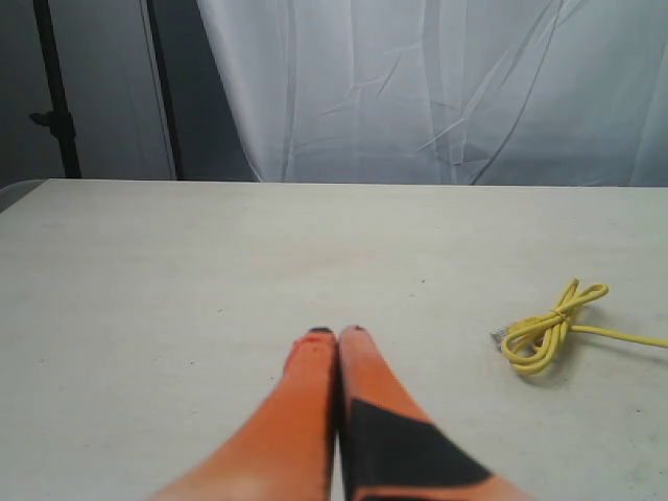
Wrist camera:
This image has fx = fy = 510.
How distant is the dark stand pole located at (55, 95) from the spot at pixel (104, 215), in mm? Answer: My estimate is 212mm.
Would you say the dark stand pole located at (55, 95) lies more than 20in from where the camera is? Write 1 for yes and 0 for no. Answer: 1
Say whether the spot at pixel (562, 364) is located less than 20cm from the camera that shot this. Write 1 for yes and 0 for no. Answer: 0
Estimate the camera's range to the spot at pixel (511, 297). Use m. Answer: I'd estimate 0.460m.
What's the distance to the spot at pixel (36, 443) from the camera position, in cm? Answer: 32.6cm.
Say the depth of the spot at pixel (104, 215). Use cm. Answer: It's roughly 59.8cm from the lens.
